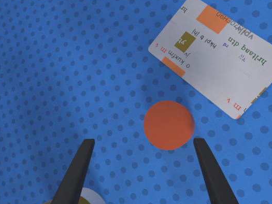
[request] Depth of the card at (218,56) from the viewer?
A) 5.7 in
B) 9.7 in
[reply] A)
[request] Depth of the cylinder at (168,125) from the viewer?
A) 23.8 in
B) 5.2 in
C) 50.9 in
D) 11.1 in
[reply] B)
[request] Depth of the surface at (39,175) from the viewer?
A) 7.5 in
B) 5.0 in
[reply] A)
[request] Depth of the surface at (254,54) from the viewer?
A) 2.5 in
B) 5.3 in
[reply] B)
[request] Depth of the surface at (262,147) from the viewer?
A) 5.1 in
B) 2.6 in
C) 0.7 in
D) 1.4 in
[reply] A)
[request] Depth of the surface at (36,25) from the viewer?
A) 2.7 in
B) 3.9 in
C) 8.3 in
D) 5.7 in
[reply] C)
